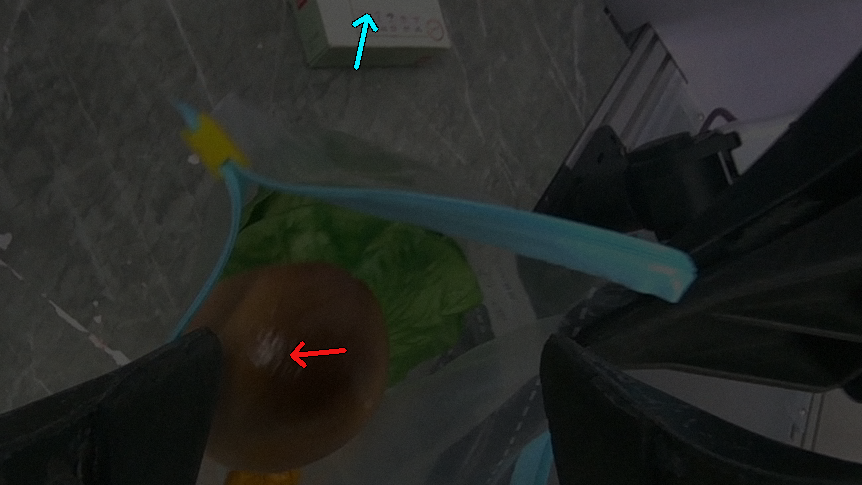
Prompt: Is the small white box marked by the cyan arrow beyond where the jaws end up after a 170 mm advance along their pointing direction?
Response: yes

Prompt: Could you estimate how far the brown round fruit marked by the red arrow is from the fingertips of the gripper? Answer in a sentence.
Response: The Euclidean distance from the gripper fingertips to the brown round fruit marked by the red arrow is 32 mm.

